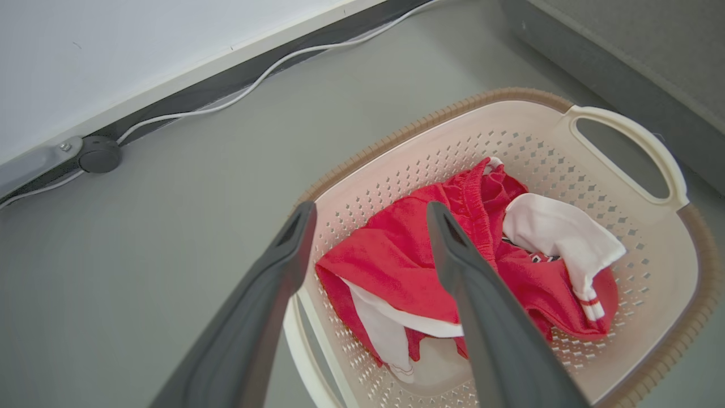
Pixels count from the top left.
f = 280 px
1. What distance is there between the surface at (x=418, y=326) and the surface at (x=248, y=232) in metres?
0.239 metres
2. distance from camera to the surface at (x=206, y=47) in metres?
0.391 metres
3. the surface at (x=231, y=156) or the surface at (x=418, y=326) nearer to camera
the surface at (x=418, y=326)
